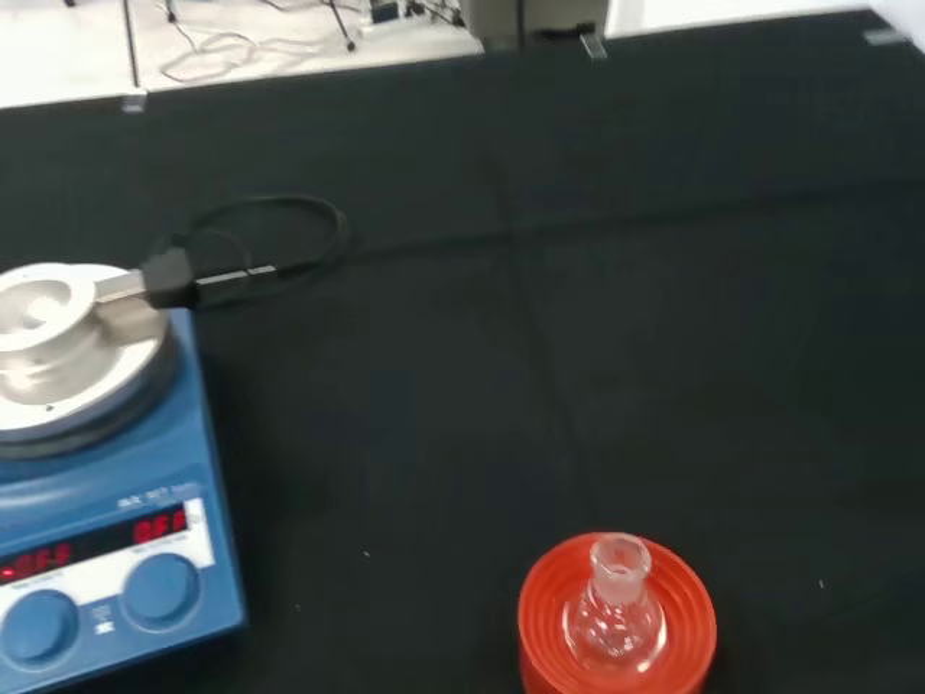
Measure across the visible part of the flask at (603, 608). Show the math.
True size: about 4.6 cm
Edge pixels: (563, 618), (654, 596)
Apparent size = sqrt((654 - 563)^2 + (618 - 596)^2) = 94 px
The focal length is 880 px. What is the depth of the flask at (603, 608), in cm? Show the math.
Distance from the camera = focal length * true size / apparent size = 880 * 4.6 / 94 = 43.1 cm
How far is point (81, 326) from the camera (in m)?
0.512
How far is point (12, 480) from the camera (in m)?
0.503
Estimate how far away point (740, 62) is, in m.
0.939
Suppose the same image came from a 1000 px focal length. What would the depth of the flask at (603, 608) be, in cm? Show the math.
Distance from the camera = focal length * true size / apparent size = 1000 * 4.6 / 94 = 48.9 cm
